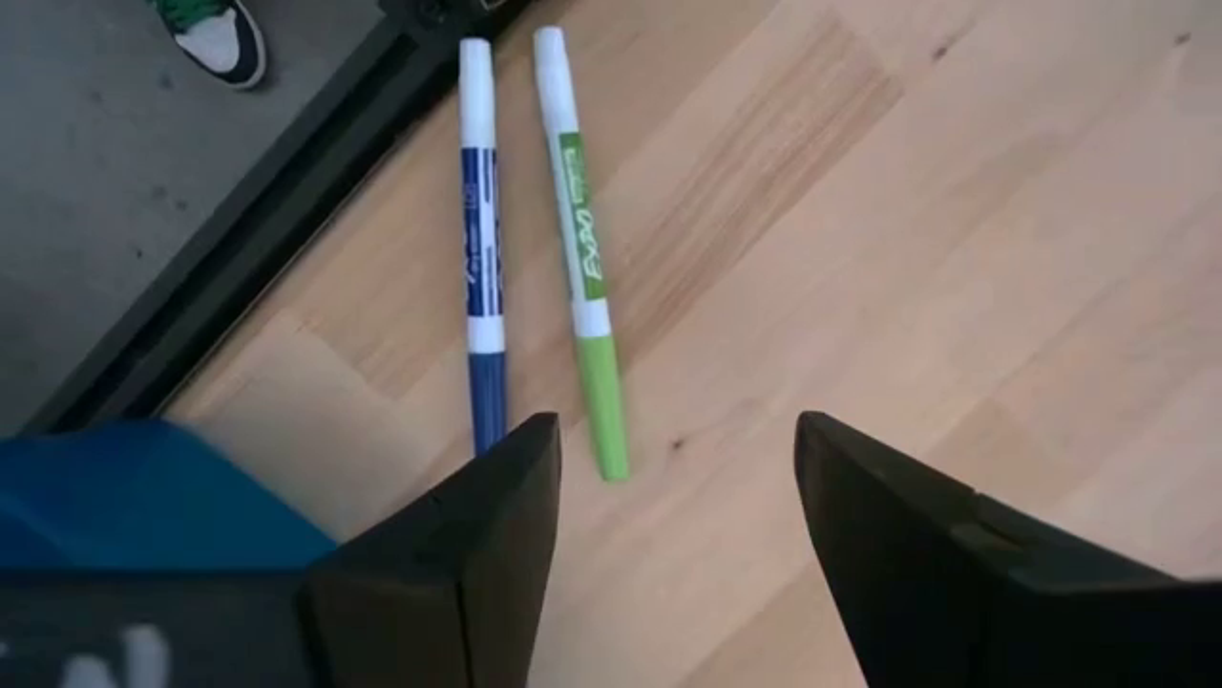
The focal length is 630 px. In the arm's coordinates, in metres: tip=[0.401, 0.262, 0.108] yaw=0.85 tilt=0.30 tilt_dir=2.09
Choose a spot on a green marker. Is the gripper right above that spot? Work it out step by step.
Green marker: pixel (592, 316)
Where the gripper would land: (619, 385)
Gap right in the image ≈ -0.009 m
Gap up in the image ≈ 0.022 m
Image right, in the arm's axes = (cos(yaw), sin(yaw)) = (cos(0.85), sin(0.85)) = (0.660, 0.751)
Image up, in the arm's axes = (-sin(yaw), cos(yaw)) = (-0.751, 0.660)
Move = gap right * image right + gap up * image up = -0.009 * (0.660, 0.751) + 0.022 * (-0.751, 0.660) = (-0.022, 0.008) m
Target = tip + move = (0.401, 0.262) + (-0.022, 0.008) = (0.379, 0.270) m
Length of the move = sqrt((-0.022)^2 + 0.008^2) = 0.023 m
Lined up (within 0.02 m)? 0.023 >= 0.02, so no
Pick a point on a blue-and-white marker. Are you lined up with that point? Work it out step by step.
Blue-and-white marker: pixel (478, 96)
Where the gripper would land: (619, 385)
Gap right in the image ≈ -0.041 m
Gap up in the image ≈ 0.085 m
Image right, in the arm's axes = (cos(yaw), sin(yaw)) = (cos(0.85), sin(0.85)) = (0.660, 0.751)
Image up, in the arm's axes = (-sin(yaw), cos(yaw)) = (-0.751, 0.660)
Move = gap right * image right + gap up * image up = -0.041 * (0.660, 0.751) + 0.085 * (-0.751, 0.660) = (-0.091, 0.025) m
Target = tip + move = (0.401, 0.262) + (-0.091, 0.025) = (0.310, 0.287) m
Length of the move = sqrt((-0.091)^2 + 0.025^2) = 0.094 m
Lined up (within 0.02 m)? 0.094 >= 0.02, so no
